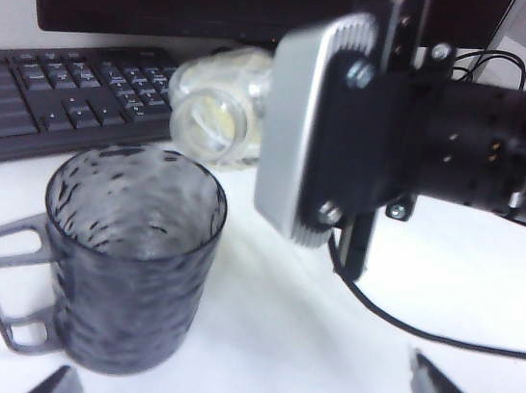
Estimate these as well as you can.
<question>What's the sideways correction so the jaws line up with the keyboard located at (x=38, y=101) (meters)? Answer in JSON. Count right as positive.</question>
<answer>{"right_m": -0.181}</answer>
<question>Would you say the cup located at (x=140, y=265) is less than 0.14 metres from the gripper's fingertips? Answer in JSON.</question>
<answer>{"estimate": true}</answer>
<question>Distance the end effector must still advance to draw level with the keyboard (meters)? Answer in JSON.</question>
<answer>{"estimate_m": 0.262}</answer>
